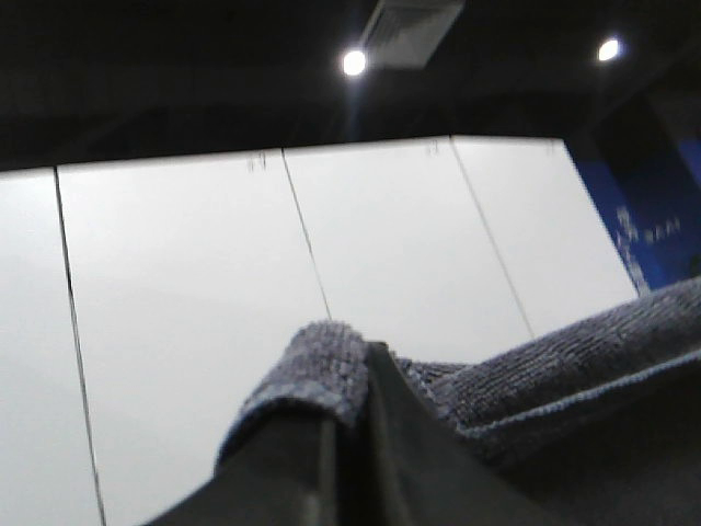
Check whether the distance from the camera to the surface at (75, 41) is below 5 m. yep
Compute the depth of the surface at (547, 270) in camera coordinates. 1.13 m
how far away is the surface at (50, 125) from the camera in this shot 2.39 m
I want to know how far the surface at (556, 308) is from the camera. 1.09 m
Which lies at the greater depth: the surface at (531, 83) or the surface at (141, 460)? the surface at (531, 83)
